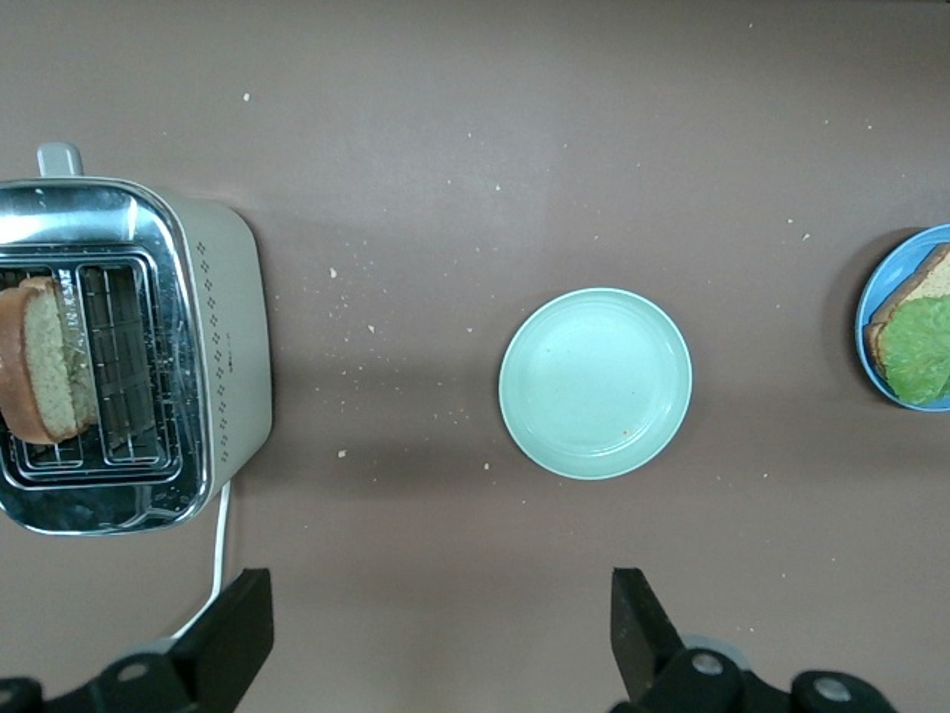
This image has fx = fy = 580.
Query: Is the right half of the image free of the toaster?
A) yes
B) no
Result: A
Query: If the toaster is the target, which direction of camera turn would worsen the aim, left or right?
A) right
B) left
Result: A
